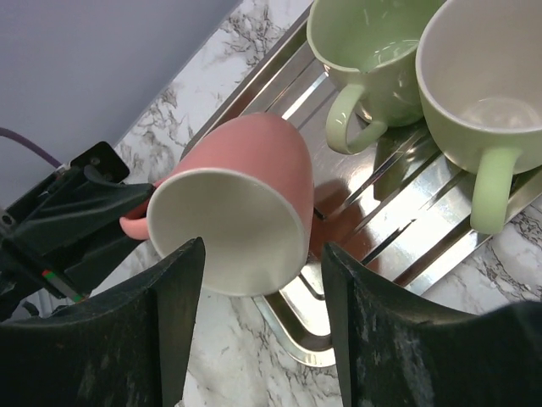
Prompt: In normalised coordinates running from -1 at the right edge to +1 at the left edge, is the metal tray at pixel (392, 201)'s horizontal coordinate positive or negative?
1) positive 2) negative
Response: 2)

Prompt: Which half of the picture (right or left) would you mask so that the part of the metal tray at pixel (392, 201) disappears?
1) left 2) right
Response: 2)

